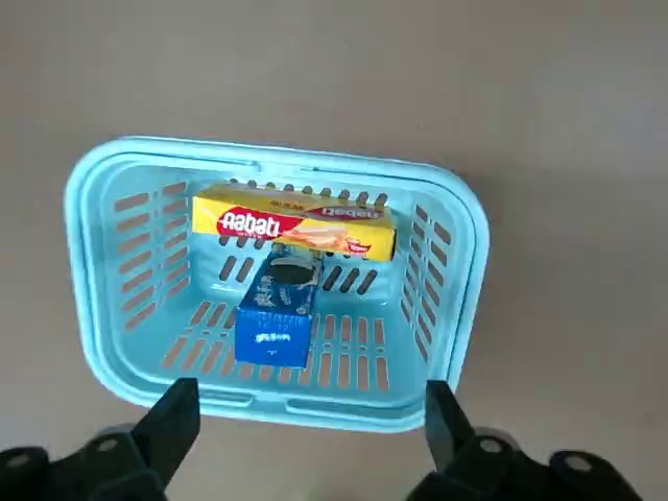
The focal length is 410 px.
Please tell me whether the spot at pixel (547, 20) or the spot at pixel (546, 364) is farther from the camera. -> spot at pixel (546, 364)
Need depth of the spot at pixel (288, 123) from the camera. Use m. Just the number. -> 0.452
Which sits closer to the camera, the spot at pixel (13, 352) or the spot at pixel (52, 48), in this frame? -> spot at pixel (52, 48)
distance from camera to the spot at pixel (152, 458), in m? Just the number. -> 0.108
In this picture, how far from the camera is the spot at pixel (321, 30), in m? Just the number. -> 0.421
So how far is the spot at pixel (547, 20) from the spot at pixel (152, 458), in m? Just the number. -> 0.497
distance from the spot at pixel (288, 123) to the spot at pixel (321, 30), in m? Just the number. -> 0.101
